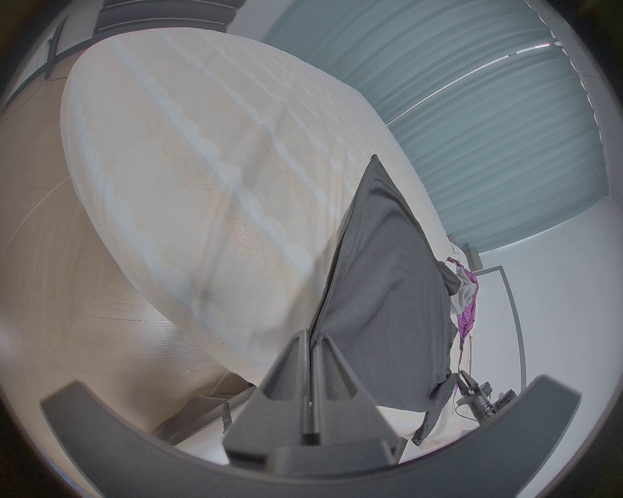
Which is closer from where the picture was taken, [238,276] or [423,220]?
[238,276]

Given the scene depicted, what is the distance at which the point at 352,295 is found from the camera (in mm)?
156

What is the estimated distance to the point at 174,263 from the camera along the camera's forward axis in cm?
8.2

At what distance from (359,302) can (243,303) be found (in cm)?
10.8

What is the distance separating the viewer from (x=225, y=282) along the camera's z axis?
97 millimetres

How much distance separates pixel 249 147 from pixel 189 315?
0.140m

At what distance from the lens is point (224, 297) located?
94mm

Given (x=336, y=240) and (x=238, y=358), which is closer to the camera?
(x=238, y=358)

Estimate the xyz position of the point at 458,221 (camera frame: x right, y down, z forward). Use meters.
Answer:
(1.564, -0.289, 1.429)

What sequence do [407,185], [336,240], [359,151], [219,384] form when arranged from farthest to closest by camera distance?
[407,185] > [219,384] > [359,151] > [336,240]

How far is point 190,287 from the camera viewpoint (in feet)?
0.279

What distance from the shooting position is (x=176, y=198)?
3.39 inches

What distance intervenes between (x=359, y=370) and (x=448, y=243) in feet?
5.119

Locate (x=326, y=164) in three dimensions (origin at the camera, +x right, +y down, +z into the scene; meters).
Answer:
(0.021, -0.111, 0.209)

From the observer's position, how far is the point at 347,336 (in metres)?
0.136

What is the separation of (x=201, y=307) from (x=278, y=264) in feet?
0.196

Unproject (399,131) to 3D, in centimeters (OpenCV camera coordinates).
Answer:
(78.3, -104.4, 120.1)

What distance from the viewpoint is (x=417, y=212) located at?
0.532 metres

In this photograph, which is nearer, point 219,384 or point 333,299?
point 333,299

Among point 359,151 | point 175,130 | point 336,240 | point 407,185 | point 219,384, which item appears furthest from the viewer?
point 407,185

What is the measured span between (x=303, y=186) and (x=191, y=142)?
0.108 m

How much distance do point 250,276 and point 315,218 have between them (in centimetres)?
8.5

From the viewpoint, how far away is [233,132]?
124 millimetres
